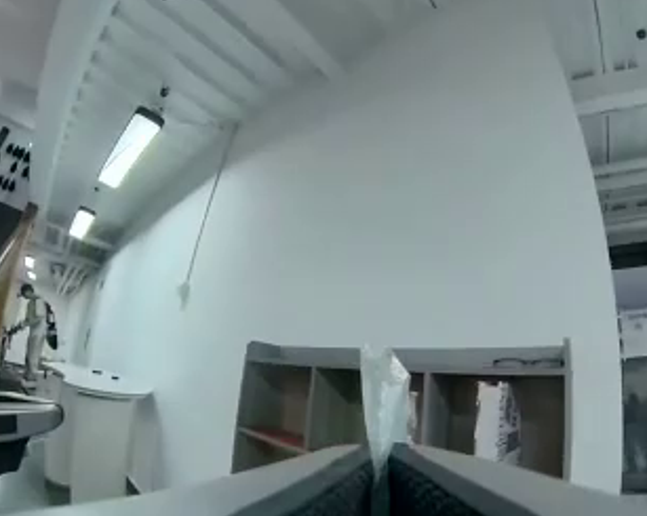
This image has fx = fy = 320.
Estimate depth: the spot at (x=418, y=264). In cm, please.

82.4 centimetres

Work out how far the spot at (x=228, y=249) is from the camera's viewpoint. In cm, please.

164.4 centimetres

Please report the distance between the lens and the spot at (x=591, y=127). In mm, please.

1585 millimetres

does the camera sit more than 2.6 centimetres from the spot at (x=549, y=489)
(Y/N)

Y

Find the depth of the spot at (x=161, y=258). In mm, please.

2479 millimetres

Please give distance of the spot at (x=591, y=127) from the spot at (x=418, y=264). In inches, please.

74.5 inches

